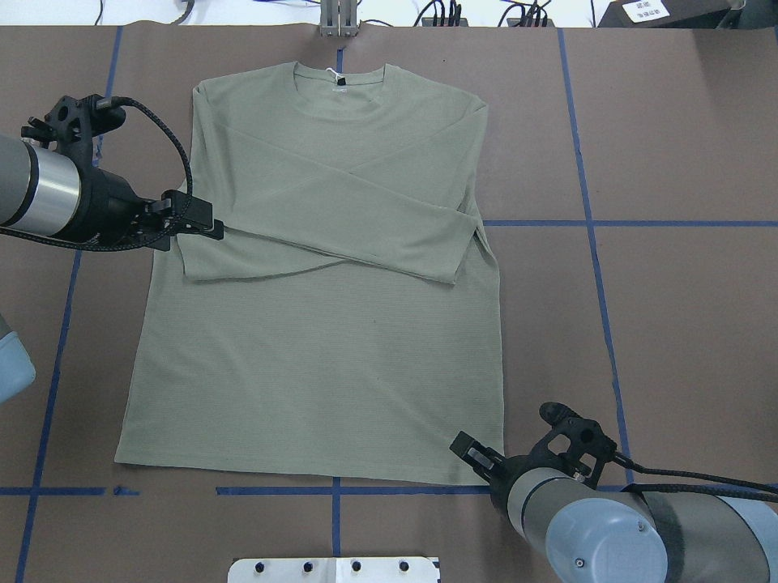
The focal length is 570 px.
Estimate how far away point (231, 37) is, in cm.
102.9
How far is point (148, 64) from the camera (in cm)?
100.1
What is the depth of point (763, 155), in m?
0.949
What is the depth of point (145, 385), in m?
0.799
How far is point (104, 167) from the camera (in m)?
0.931
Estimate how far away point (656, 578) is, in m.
0.419
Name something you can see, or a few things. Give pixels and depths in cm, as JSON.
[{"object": "aluminium frame post", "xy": [338, 18], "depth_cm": 98.9}]
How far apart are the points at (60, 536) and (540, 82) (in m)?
1.023
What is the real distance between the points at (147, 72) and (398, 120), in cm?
44.6
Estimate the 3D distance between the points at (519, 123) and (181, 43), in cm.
62.1
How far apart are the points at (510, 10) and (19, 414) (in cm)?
117.0
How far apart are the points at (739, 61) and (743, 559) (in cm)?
94.1
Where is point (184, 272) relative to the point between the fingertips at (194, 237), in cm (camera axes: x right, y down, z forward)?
-7.0, 3.4, 19.7
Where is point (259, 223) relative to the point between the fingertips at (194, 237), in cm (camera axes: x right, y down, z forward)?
4.0, -4.4, 22.6
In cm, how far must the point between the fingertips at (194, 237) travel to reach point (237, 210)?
23.9
